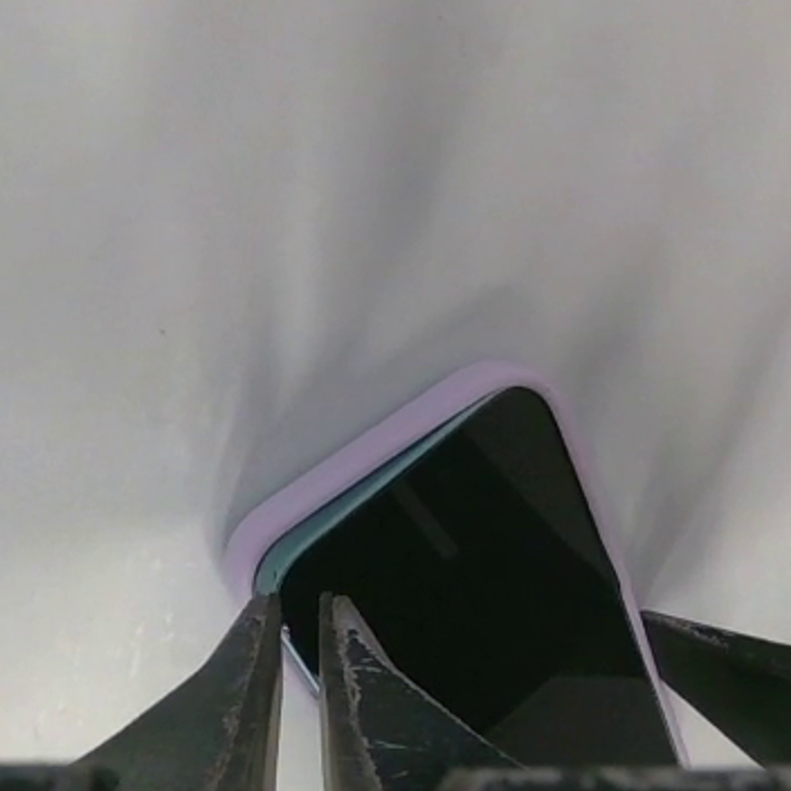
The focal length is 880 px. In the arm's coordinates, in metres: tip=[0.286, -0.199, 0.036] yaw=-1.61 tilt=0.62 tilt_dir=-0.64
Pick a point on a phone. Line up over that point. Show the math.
Phone: at (452, 520)
Where the gripper would land: (257, 562)
Gap right in the picture ≈ 0.041 m
Gap up in the picture ≈ 0.004 m
Picture right, in the arm's axes = (cos(yaw), sin(yaw)) = (cos(-1.61), sin(-1.61)) = (-0.039, -0.999)
Picture up, in the arm's axes = (-sin(yaw), cos(yaw)) = (0.999, -0.039)
Move = gap right × picture right + gap up × picture up = 0.041 × (-0.039, -0.999) + 0.004 × (0.999, -0.039) = (0.002, -0.041) m
Target = tip + move = (0.286, -0.199) + (0.002, -0.041) = (0.288, -0.240) m
Length of the move = √(0.002² + (-0.041)²) = 0.041 m
Already lined up (within 0.02 m)? 0.041 ≥ 0.02, so no
